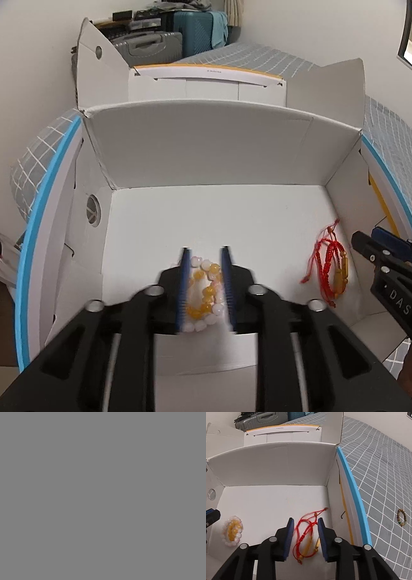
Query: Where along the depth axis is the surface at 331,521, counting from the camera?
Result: 20.1 centimetres.
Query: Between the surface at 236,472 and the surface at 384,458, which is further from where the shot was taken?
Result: The surface at 384,458.
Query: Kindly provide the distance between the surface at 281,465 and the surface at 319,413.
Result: 102.8 centimetres.
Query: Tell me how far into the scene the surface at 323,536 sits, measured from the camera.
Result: 8.7 centimetres.
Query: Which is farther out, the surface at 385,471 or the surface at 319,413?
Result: The surface at 319,413.
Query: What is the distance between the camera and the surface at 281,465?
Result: 19.7 centimetres.
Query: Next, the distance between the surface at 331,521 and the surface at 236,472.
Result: 26.1 centimetres.
